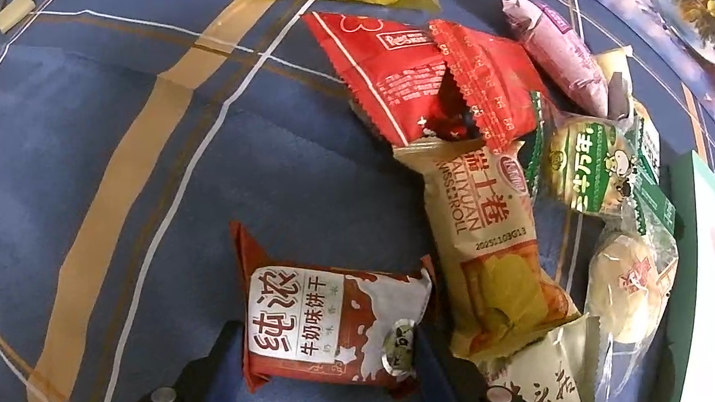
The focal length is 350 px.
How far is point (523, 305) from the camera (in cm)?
11.3
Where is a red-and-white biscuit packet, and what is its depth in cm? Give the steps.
Location: (317, 324)
Edges: (247, 307), (427, 302)
Apparent span = √((427 − 247)² + (307 − 302)²) = 180 px
Actual span ≈ 6.0 cm
Distance from the camera = focal length × actual span ÷ apparent span = 350 × 6.0 ÷ 180 = 11.7 cm
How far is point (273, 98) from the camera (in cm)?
16.6
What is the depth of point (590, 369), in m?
0.12
